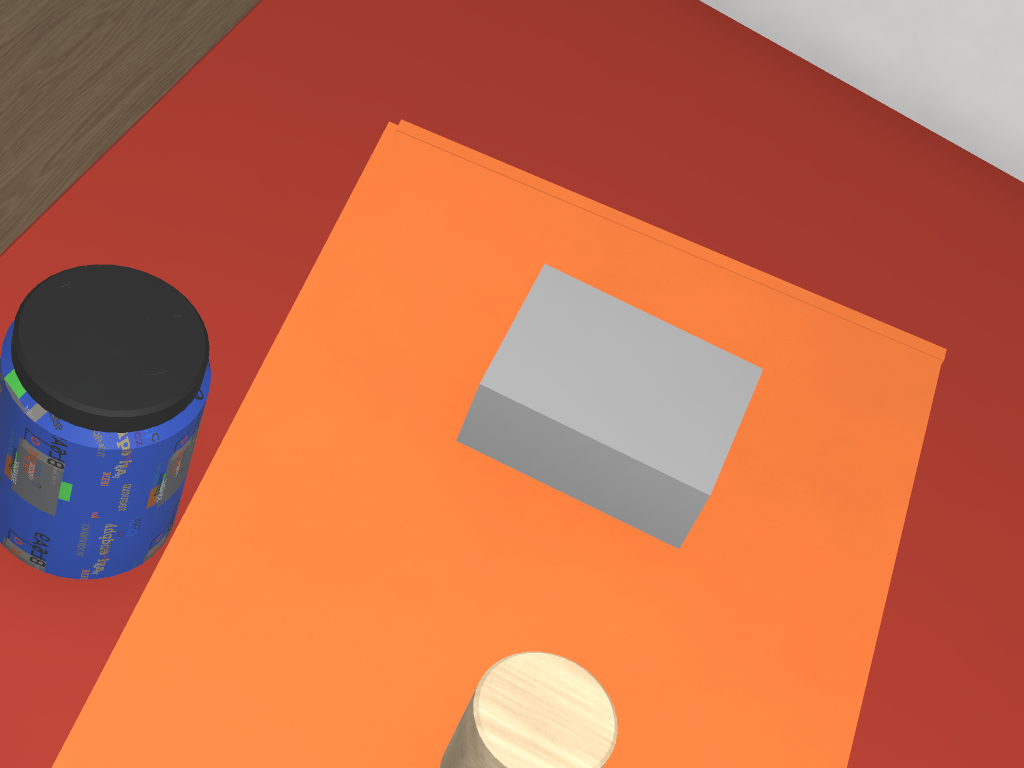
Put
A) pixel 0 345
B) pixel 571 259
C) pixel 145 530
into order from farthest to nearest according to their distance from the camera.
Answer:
pixel 0 345
pixel 145 530
pixel 571 259

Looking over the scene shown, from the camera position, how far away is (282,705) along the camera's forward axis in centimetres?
62.3

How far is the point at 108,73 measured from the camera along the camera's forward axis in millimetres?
2411

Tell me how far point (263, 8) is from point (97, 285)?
1.197 ft

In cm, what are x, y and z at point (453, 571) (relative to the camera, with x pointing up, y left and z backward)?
(-5.6, 1.7, -66.6)

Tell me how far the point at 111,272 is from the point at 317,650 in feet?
1.23

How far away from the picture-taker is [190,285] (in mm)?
1144

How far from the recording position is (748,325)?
2.494 feet

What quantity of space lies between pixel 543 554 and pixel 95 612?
0.39 meters

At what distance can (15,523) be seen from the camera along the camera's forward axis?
1.00 m

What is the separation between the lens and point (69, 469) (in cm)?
95.0

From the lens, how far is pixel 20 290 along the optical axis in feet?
3.65

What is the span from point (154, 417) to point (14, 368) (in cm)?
6.3

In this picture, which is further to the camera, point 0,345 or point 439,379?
point 0,345

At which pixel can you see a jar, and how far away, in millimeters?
[98,419], 928 millimeters

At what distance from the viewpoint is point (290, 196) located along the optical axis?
3.938 feet

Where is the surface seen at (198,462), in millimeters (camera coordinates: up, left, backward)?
(-38, 151, -1078)

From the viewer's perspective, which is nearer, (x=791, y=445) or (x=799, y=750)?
(x=799, y=750)
